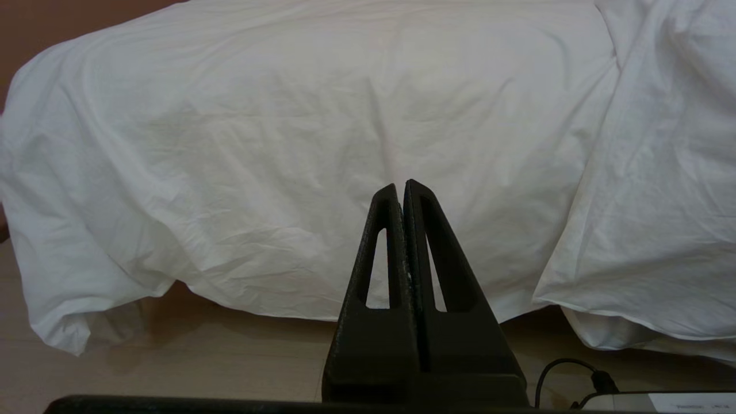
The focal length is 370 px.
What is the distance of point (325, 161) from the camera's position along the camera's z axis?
1.708 feet

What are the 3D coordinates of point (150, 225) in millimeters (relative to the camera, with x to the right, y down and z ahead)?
(-323, 19, 553)

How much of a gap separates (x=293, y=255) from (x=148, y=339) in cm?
58.9

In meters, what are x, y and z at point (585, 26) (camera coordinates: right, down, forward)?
(0.293, -0.252, 0.505)

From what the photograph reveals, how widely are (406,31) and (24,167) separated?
600 millimetres

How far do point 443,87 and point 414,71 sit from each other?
0.04 meters

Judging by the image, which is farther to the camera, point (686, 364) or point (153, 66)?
point (686, 364)

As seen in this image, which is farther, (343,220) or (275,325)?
(275,325)

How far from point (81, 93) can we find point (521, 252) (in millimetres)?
682

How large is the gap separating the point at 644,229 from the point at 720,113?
0.14 metres

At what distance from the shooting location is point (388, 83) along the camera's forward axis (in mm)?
501

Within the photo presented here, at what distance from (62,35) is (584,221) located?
1906 millimetres

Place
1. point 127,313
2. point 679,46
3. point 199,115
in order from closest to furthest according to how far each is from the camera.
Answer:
point 679,46 → point 199,115 → point 127,313

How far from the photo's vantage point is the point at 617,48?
47.2cm

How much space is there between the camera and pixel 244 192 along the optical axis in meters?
0.54

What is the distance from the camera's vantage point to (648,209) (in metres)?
0.42

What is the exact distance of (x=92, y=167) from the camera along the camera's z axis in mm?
548

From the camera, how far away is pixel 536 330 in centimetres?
79.8

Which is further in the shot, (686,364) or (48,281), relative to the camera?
(686,364)

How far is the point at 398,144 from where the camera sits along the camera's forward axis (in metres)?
0.50

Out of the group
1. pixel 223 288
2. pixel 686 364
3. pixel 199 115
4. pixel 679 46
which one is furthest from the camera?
pixel 686 364

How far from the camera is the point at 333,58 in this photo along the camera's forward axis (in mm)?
523

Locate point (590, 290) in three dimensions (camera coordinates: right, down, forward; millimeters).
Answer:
(290, 102, 489)
